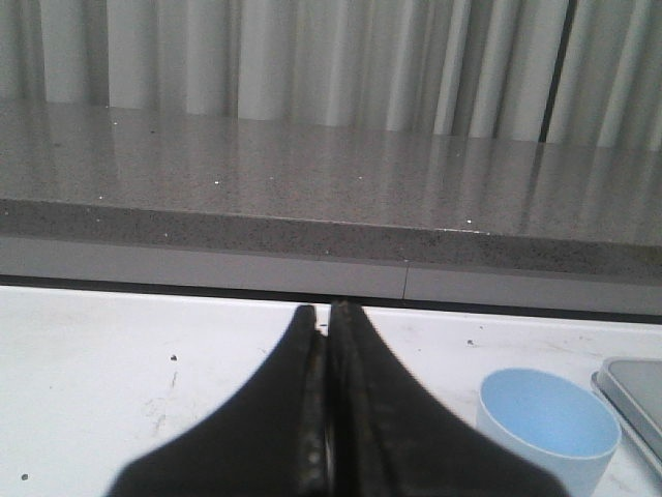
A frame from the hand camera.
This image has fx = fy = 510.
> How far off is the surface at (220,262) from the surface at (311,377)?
around 47.3 cm
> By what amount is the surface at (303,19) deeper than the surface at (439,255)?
around 56.6 cm
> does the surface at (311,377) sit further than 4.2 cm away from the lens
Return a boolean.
true
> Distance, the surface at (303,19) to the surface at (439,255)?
around 76.3 cm
